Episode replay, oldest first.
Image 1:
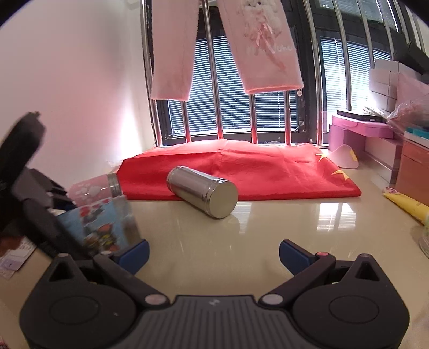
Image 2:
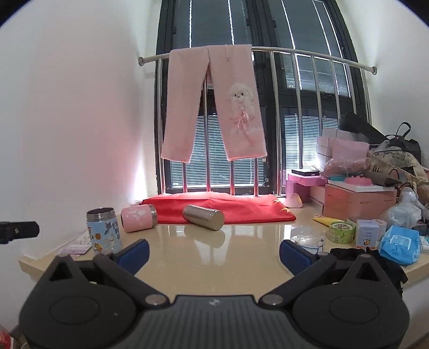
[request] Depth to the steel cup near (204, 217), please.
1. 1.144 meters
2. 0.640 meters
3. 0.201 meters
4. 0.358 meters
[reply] 2
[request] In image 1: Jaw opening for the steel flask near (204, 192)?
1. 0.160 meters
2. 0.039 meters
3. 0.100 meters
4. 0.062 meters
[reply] 4
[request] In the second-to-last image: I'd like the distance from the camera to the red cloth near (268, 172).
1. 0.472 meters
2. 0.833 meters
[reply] 1
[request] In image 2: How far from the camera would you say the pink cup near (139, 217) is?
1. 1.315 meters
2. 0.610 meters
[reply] 2
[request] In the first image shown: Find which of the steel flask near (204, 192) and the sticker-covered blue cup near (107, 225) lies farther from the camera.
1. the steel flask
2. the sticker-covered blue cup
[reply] 1
